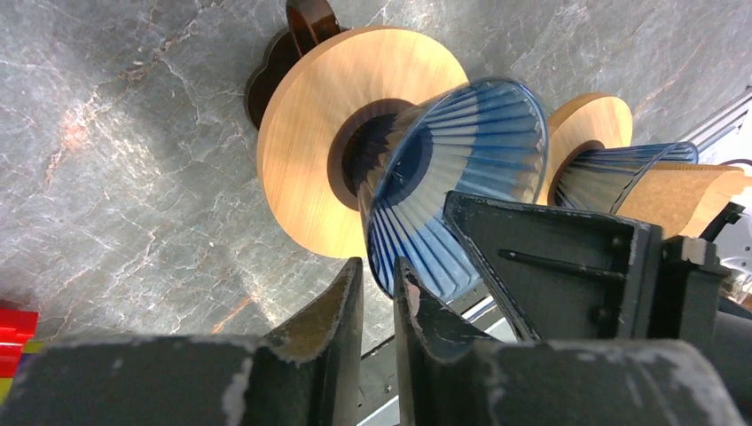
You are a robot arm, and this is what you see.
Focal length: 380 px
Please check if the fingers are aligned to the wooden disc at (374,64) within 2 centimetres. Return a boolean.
False
